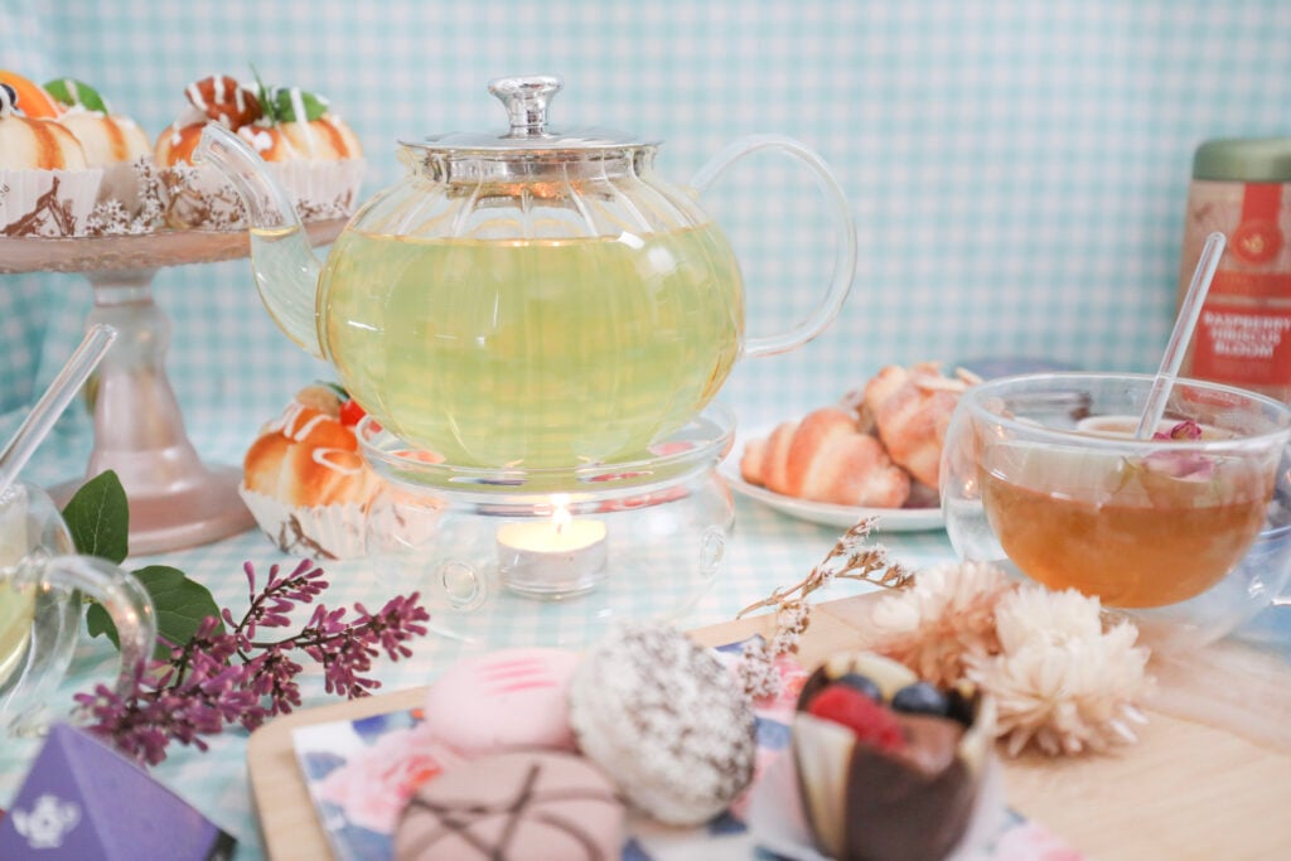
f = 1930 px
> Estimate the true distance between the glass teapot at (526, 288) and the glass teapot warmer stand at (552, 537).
Straight line: 10.3 centimeters.
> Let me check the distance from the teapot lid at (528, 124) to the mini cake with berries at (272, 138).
Approximately 19.8 centimeters.
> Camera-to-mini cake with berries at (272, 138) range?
Its depth is about 77.7 centimeters.
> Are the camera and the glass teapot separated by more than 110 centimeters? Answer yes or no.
no
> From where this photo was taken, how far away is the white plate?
74.9 centimeters, roughly.
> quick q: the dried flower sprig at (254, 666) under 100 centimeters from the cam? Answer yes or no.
yes
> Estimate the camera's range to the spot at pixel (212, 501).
The depth is 77.6 centimeters.
